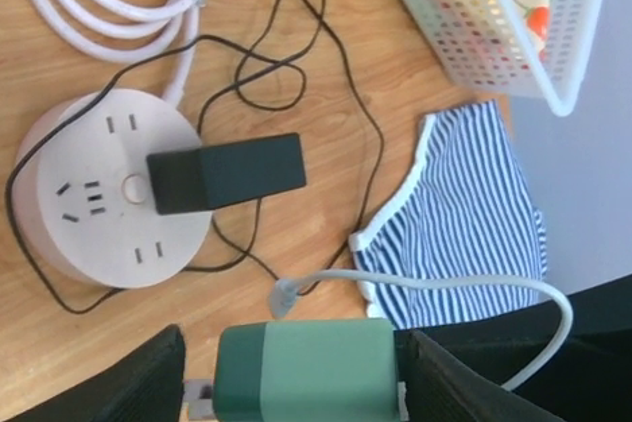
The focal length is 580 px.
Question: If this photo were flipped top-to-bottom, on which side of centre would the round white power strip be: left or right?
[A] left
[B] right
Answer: A

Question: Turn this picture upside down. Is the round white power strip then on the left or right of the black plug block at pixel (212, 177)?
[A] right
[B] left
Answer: A

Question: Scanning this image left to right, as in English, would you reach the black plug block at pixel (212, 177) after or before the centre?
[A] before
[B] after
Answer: A

